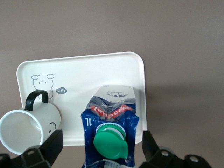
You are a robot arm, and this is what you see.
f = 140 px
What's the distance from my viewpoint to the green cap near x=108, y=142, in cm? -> 12.9 cm from the camera.
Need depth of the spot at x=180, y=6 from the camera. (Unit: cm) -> About 28.8 cm from the camera.
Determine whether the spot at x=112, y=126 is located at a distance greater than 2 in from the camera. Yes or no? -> Yes.
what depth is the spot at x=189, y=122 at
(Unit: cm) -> The depth is 32.0 cm.
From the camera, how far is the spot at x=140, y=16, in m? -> Around 0.298 m.
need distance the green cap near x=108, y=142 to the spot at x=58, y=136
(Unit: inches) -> It comes to 2.1 in.
